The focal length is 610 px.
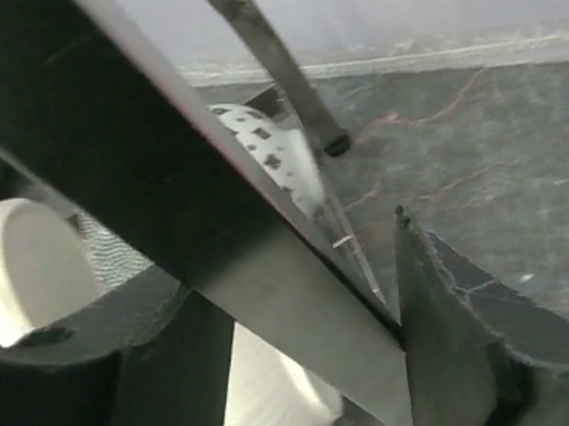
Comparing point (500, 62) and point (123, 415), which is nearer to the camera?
point (123, 415)

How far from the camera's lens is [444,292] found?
0.091 meters

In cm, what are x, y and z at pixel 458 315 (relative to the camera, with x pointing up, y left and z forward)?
(-1.4, -2.4, 8.2)

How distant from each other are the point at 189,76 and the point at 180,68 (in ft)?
0.040

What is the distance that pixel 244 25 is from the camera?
31.6cm

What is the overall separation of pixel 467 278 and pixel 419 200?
312 millimetres

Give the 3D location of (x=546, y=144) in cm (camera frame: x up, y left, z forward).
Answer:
(4.4, -16.9, 37.7)

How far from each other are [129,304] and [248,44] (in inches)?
10.44

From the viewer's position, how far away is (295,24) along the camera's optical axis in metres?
0.463

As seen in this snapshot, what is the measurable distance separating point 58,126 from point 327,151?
399mm

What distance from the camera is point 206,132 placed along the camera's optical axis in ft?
0.234

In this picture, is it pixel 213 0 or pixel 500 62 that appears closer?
pixel 213 0

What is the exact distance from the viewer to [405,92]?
1.488ft

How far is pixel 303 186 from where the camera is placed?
32.9cm

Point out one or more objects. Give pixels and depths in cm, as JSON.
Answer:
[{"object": "rack bar", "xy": [137, 138], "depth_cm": 6.8}]

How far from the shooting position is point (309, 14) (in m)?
0.449

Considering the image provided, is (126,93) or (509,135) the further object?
(509,135)

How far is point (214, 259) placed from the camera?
86 mm
